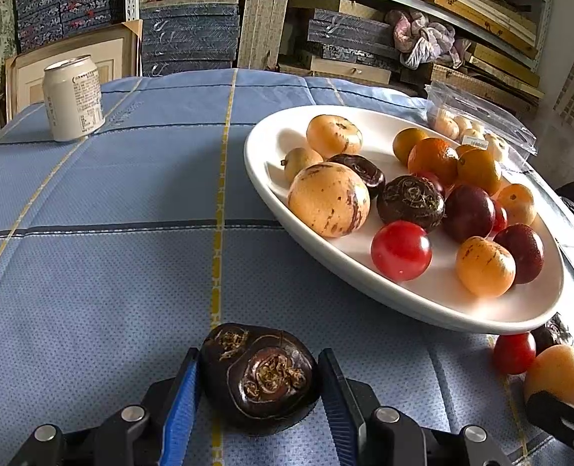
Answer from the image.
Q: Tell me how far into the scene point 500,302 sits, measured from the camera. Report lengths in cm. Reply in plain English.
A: Point 500,302 sits about 15.5 cm away.
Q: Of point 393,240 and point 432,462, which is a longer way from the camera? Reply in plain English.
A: Point 393,240 lies farther out.
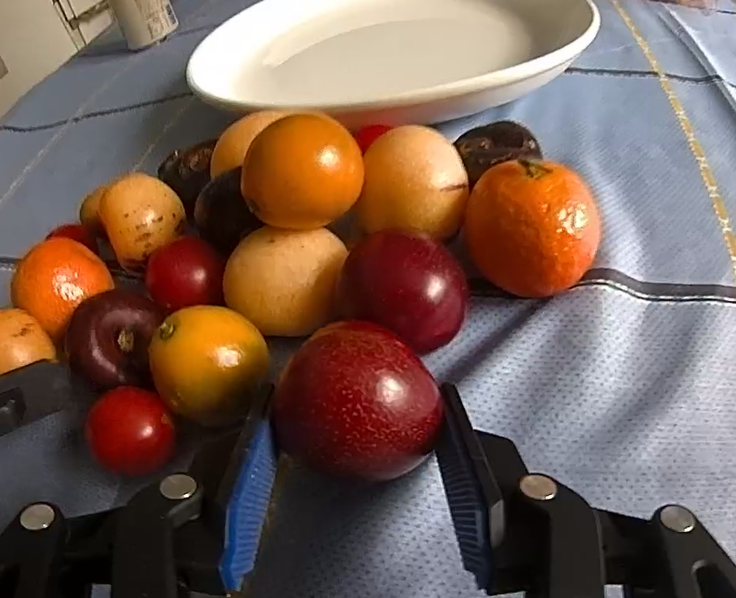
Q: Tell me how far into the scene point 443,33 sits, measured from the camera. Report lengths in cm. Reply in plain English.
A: Point 443,33 sits about 28.8 cm away.
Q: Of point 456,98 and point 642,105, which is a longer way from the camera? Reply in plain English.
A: Point 642,105 lies farther out.
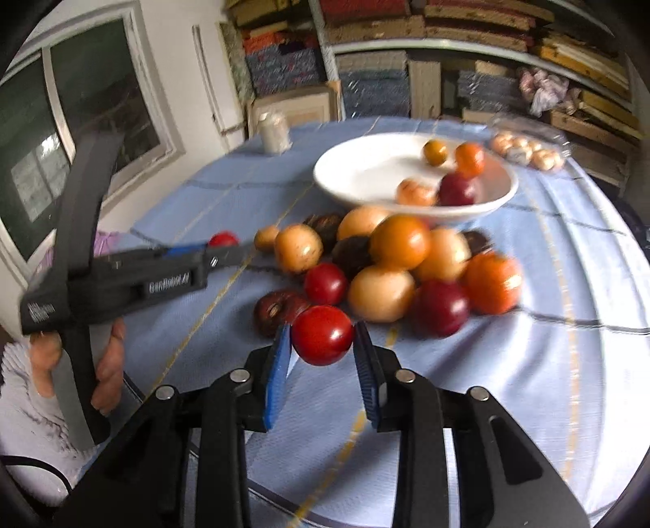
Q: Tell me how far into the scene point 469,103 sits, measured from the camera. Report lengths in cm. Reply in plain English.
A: Point 469,103 sits about 89.2 cm away.
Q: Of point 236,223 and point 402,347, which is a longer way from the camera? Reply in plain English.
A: Point 236,223 lies farther out.
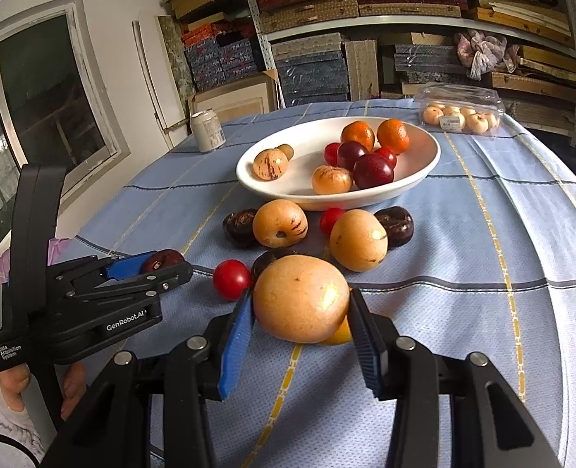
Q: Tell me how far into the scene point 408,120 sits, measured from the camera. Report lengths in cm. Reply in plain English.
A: Point 408,120 sits about 42.0 cm away.
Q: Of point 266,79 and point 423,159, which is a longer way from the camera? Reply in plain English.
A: Point 266,79 lies farther out.
